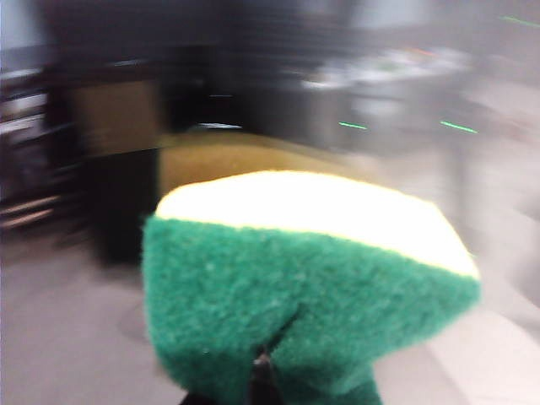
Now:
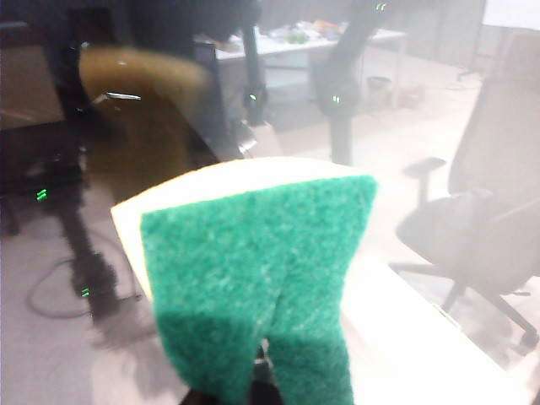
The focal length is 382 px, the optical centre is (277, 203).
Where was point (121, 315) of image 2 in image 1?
hidden
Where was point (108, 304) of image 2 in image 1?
hidden
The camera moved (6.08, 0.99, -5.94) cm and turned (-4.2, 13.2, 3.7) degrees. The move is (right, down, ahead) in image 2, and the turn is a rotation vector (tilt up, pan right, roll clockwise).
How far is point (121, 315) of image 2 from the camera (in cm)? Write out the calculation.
Match in image 1: hidden, so can't triangulate
Depth ~ 85.6 cm
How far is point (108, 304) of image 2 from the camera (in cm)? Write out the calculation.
Match in image 1: hidden, so can't triangulate
Depth ~ 88.2 cm
